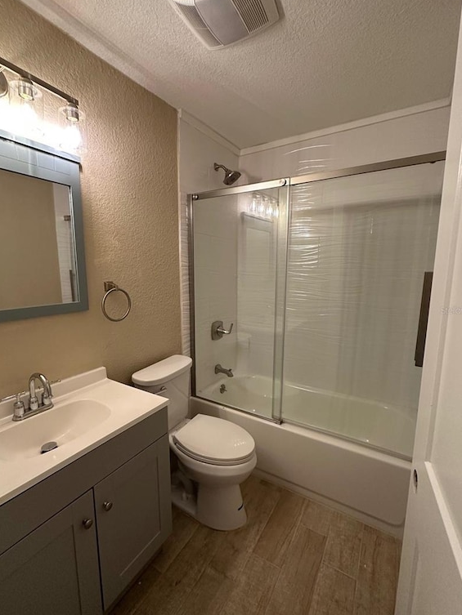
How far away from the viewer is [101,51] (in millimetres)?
1301

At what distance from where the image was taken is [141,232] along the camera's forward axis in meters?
1.62

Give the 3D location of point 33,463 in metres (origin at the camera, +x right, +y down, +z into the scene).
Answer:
(-0.60, 0.48, 0.85)

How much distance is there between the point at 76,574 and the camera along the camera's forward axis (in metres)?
0.93

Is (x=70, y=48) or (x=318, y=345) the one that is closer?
(x=70, y=48)

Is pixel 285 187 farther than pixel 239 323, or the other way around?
pixel 239 323

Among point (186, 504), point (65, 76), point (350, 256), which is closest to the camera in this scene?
point (65, 76)

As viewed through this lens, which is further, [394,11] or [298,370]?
[298,370]

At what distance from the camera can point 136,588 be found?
1236mm

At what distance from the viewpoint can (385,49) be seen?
4.47 feet

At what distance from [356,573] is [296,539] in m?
0.29

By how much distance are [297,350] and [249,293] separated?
59 centimetres

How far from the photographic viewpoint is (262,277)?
2.25 metres

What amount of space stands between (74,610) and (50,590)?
0.52 feet

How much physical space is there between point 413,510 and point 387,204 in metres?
1.78

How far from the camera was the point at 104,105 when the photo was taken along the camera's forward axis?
4.53 ft

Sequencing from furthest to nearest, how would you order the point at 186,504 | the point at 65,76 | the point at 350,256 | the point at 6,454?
the point at 350,256
the point at 186,504
the point at 65,76
the point at 6,454

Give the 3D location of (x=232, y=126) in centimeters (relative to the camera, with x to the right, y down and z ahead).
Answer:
(1, -128, 204)

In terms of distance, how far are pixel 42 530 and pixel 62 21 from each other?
186 centimetres

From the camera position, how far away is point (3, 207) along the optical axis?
1.08m

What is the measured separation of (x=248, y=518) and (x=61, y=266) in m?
1.65

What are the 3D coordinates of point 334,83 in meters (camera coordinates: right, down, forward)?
(0.56, -1.22, 1.60)

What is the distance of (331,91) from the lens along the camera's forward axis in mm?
1672
